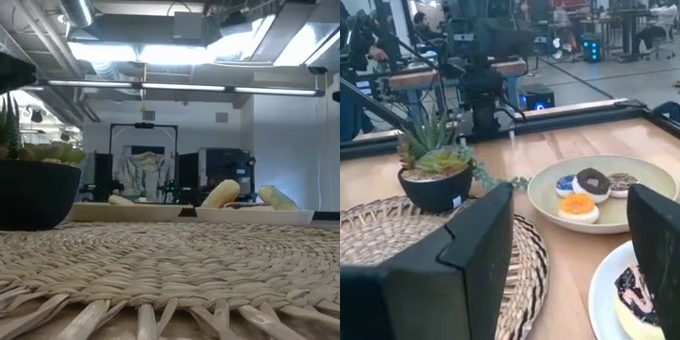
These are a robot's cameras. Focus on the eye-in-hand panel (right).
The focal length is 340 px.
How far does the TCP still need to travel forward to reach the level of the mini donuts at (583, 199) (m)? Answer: 0.283 m
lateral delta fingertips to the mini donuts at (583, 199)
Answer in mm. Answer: right: 47 mm
